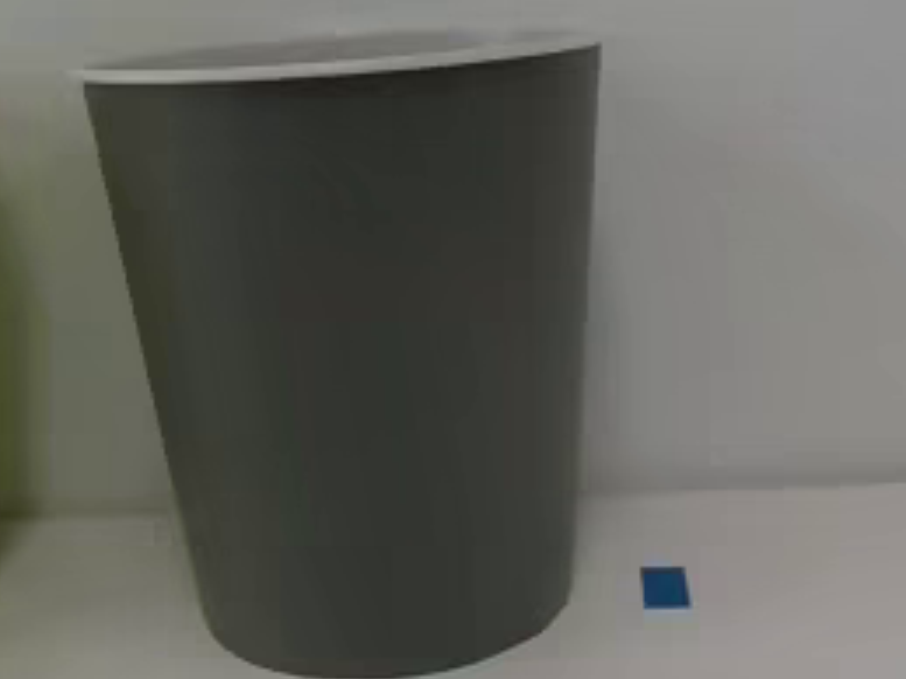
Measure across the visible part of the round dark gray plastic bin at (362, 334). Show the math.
Physical size ≈ 16.5 cm
Edge pixels: (145, 355), (582, 355)
Apparent size = 582 - 145 = 437 px
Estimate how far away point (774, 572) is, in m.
0.58
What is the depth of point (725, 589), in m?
0.56
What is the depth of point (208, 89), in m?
0.44
